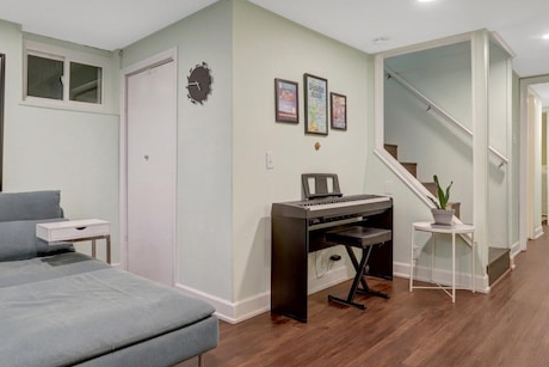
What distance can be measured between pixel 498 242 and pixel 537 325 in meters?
2.11

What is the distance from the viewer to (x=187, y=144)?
10.5 ft

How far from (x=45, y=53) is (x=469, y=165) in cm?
464

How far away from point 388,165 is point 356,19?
1527 mm

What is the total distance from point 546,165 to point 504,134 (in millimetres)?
4102

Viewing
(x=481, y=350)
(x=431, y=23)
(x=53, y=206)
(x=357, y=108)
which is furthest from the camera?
(x=357, y=108)

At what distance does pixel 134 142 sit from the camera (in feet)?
12.6

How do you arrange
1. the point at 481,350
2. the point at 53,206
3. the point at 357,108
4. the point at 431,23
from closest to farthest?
the point at 481,350 → the point at 53,206 → the point at 431,23 → the point at 357,108

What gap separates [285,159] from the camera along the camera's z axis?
3.29m

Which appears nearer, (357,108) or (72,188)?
(72,188)

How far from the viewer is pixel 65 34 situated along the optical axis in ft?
11.2

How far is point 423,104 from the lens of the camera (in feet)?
16.5

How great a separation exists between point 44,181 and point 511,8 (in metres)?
4.20

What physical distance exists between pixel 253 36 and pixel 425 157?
9.79 feet

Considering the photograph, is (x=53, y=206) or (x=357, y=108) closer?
(x=53, y=206)

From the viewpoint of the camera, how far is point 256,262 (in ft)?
9.94

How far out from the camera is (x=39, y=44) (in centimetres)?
342

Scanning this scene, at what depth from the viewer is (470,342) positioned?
2638 millimetres

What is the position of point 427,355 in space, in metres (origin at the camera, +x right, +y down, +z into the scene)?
(0.91, 1.03, 2.42)

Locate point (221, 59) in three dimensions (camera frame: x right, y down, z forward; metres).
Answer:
(-0.40, -0.92, 2.89)

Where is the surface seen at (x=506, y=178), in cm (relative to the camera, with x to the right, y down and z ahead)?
(272, -5, 493)

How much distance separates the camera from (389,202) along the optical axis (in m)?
3.91

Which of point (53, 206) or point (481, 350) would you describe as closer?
point (481, 350)
